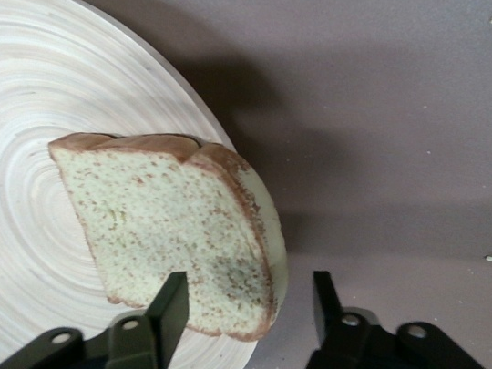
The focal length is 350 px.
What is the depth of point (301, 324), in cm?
23.6
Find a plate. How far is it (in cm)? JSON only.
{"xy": [34, 121], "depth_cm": 21.9}
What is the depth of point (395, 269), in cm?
20.3
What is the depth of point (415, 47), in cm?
16.3
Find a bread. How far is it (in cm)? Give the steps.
Position in the image: (162, 222)
Endpoints: (143, 134), (224, 335)
Size in pixels = √((224 - 143)² + (335 - 134)²) = 217 px
Real size ≈ 11.4 cm
Depth = focal length × real size / size in pixels = 350 × 11.4 / 217 = 18.4 cm
